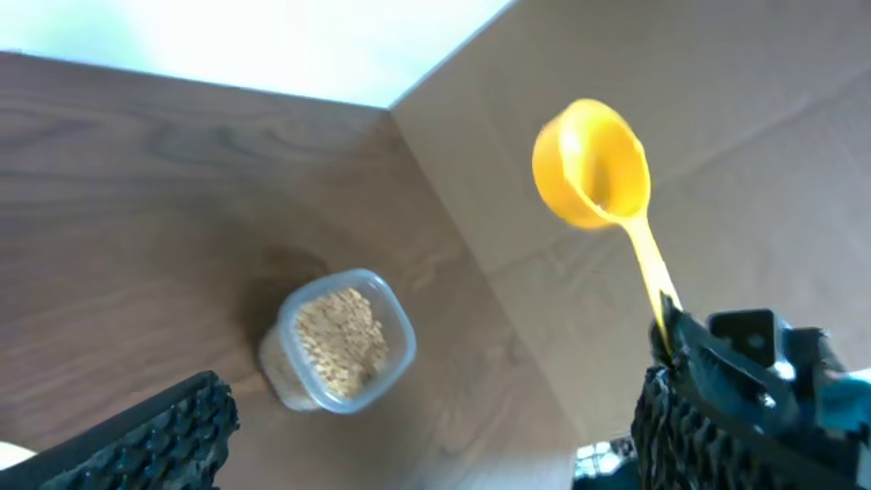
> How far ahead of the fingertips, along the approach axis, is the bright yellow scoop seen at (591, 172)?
15.6cm
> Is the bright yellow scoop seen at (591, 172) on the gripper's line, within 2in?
No
